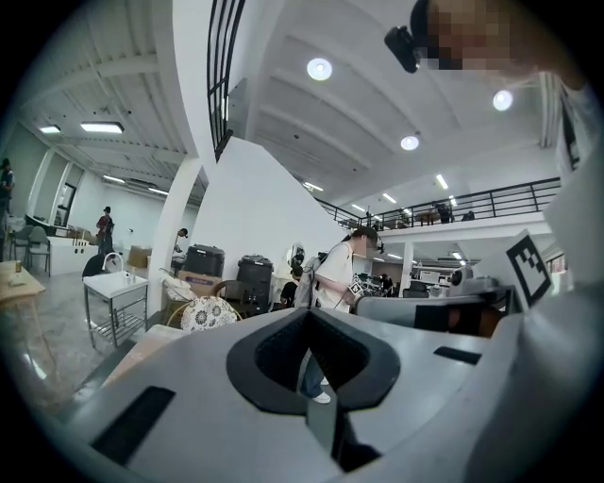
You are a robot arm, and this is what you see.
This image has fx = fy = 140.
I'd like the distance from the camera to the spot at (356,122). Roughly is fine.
It's roughly 3.9 meters from the lens.
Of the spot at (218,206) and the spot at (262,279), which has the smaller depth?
I'd say the spot at (262,279).
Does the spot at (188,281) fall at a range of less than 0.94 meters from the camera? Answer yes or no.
No.
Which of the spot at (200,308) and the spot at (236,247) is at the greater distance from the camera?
I'd go with the spot at (236,247).
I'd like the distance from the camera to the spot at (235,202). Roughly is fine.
Estimated at 2.7 meters.
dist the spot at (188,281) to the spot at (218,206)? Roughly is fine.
1.6 meters
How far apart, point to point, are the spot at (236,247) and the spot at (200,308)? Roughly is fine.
1.9 meters or so.
